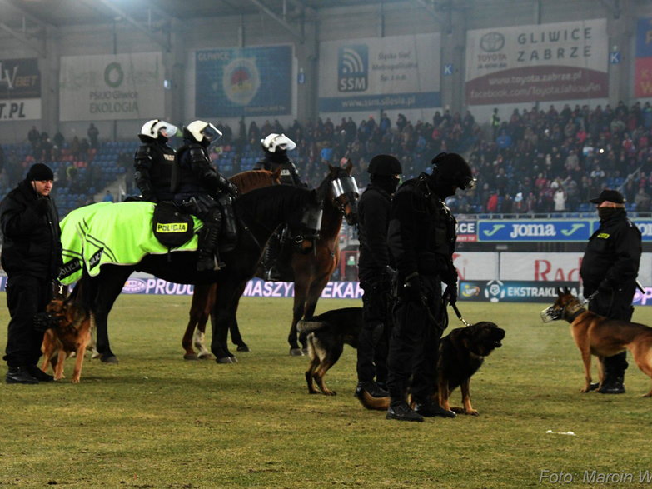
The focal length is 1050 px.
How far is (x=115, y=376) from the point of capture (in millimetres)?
11078

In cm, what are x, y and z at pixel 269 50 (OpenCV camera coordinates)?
(-245, -838, 4556)

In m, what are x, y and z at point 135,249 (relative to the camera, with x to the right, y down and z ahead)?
(-2.26, 0.06, 12.52)

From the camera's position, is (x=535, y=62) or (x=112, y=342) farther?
(x=535, y=62)

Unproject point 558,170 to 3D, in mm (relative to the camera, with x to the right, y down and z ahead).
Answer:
(7706, -2458, 34969)

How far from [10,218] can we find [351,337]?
343 centimetres

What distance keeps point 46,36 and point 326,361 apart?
143 ft

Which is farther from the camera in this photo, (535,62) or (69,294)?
(535,62)

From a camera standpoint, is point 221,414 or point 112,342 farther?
point 112,342

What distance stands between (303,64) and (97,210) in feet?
107

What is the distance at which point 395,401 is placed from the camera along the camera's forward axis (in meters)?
8.16

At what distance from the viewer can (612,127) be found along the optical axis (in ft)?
117

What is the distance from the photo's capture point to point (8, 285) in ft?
33.7

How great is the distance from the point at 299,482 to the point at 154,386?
4687 millimetres

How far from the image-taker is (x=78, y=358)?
405 inches

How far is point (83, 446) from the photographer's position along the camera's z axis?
22.5 ft

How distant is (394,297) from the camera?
8.19m

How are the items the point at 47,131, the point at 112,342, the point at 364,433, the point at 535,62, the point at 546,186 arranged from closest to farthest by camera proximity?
1. the point at 364,433
2. the point at 112,342
3. the point at 546,186
4. the point at 535,62
5. the point at 47,131

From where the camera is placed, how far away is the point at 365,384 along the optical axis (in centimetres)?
907

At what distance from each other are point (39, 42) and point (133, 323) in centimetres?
3411

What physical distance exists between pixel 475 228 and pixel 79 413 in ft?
75.3

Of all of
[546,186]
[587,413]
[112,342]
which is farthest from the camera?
[546,186]

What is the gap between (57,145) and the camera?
1848 inches
